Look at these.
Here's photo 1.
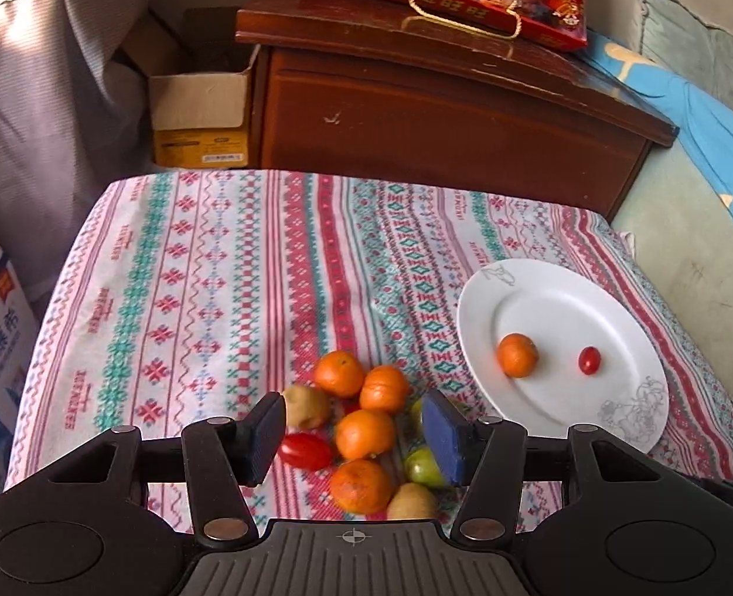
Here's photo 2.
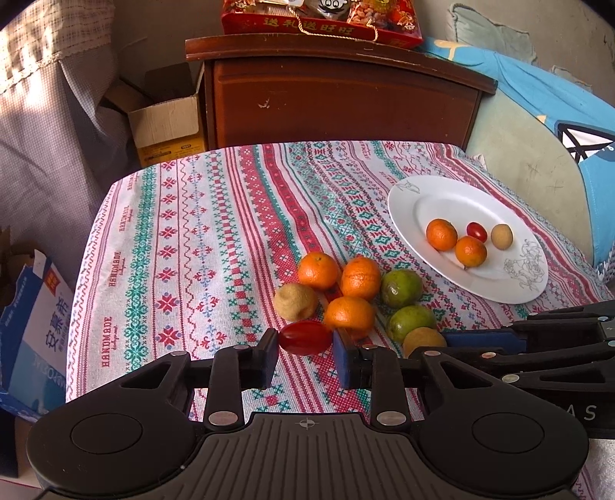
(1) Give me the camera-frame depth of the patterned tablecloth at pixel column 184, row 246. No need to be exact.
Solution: 24 centimeters
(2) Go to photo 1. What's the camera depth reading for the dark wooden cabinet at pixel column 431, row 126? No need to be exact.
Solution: 40 centimeters
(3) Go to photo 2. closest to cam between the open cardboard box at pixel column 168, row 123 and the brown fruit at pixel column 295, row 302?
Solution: The brown fruit
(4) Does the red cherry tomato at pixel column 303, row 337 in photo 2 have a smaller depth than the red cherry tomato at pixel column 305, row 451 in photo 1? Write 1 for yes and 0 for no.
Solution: 1
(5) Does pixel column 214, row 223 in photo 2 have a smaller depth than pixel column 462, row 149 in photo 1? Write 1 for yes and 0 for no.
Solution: 1
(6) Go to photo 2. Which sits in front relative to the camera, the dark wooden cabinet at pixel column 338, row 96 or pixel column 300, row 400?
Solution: Pixel column 300, row 400
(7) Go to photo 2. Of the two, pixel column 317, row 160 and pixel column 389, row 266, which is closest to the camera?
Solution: Pixel column 389, row 266
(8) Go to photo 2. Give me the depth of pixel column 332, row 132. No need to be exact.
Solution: 38 centimeters
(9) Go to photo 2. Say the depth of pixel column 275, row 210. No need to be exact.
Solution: 28 centimeters
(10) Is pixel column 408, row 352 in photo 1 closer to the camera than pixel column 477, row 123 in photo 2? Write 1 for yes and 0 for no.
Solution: 1
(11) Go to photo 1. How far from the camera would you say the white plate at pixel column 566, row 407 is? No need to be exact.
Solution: 29 centimeters
